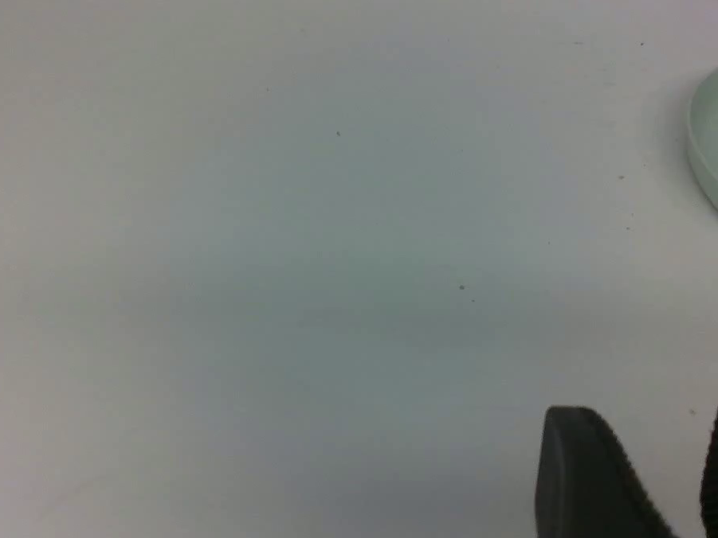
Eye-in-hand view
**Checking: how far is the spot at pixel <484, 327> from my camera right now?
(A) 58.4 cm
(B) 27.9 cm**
B

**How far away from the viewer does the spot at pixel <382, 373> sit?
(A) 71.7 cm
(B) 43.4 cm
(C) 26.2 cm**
C

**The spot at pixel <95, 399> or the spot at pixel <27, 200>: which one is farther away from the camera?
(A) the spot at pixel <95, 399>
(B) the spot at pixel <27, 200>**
B

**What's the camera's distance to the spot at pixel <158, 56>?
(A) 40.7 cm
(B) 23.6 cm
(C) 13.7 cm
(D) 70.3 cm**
A

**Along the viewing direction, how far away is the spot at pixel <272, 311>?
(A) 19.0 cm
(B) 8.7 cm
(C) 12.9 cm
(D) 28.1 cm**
D

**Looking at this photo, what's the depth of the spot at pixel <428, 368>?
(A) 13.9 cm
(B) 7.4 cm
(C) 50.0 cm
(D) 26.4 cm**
D

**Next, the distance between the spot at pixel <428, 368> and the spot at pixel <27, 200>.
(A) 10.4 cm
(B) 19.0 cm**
B

